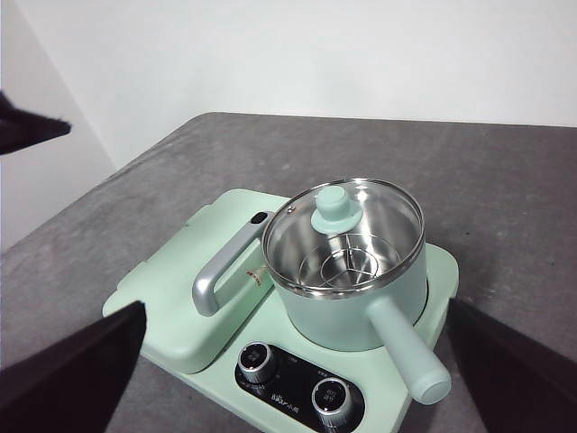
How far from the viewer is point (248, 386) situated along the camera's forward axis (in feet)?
1.26

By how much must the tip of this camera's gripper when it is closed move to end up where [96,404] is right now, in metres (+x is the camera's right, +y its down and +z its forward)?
(-0.049, 0.016, -0.026)

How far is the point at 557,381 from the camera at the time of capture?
77 mm

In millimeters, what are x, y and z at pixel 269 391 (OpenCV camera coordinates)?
(-25, 162, 376)

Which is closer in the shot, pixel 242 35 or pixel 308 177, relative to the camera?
pixel 308 177

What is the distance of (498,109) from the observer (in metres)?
0.71

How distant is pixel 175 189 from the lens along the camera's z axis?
828 millimetres

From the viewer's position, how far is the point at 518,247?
500mm

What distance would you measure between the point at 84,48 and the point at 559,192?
127.9cm

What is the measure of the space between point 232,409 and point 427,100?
63.1 centimetres

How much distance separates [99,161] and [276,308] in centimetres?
130.7

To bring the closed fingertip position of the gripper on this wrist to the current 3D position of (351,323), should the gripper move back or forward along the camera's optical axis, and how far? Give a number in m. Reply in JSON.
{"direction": "forward", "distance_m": 0.235}

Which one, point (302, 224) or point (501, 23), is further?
point (501, 23)

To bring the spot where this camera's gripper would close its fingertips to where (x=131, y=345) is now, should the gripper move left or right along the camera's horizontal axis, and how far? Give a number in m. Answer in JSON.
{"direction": "left", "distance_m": 0.046}

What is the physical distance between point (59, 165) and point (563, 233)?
4.820ft

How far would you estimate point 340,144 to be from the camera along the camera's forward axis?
80.3 centimetres

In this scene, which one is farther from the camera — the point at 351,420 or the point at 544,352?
the point at 351,420

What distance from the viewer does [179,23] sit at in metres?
0.95

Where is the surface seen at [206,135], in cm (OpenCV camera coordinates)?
(-22.1, -19.6, 99.9)

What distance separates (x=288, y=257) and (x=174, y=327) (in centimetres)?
14.1

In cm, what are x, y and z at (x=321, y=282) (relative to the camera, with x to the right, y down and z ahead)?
(2.5, 6.6, 39.4)

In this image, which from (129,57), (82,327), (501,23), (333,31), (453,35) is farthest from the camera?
(129,57)

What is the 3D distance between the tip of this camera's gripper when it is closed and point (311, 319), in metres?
0.26

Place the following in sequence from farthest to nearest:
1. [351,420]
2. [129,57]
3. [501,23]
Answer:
1. [129,57]
2. [501,23]
3. [351,420]

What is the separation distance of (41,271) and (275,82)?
60.5 cm

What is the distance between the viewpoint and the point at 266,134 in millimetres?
918

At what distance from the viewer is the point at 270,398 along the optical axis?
37.0 centimetres
